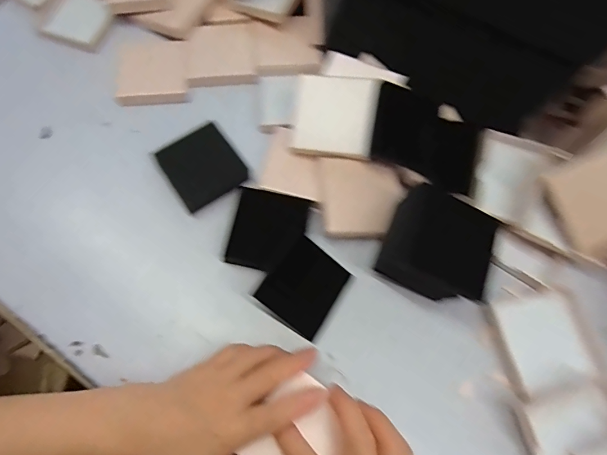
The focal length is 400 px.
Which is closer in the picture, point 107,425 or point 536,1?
point 107,425

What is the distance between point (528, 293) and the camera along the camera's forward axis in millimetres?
384

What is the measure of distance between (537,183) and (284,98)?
249 mm

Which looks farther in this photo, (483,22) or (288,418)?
(483,22)

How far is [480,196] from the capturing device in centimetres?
38.6

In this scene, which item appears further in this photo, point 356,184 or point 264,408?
point 356,184

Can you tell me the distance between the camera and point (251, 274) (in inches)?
14.81

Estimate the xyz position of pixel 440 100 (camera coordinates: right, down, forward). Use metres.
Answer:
(0.131, -0.122, 0.404)

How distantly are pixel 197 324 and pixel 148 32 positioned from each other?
1.071 feet

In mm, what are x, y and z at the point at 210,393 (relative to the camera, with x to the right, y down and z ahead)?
(-70, 124, 296)

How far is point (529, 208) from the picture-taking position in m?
0.378

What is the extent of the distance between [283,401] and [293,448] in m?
0.031

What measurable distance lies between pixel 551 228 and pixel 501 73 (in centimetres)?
14.4

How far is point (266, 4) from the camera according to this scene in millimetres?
455

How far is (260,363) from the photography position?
313mm

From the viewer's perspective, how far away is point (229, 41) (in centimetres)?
45.3

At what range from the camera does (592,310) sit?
1.244ft

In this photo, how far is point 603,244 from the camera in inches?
14.56

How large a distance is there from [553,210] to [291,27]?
324 millimetres

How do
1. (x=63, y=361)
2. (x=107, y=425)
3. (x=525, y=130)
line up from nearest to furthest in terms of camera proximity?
(x=107, y=425)
(x=63, y=361)
(x=525, y=130)

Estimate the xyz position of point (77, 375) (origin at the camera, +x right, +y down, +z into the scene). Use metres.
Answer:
(-0.195, 0.128, 0.331)

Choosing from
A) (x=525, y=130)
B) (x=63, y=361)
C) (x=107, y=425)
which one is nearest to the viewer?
(x=107, y=425)

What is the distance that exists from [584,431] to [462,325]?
113 millimetres
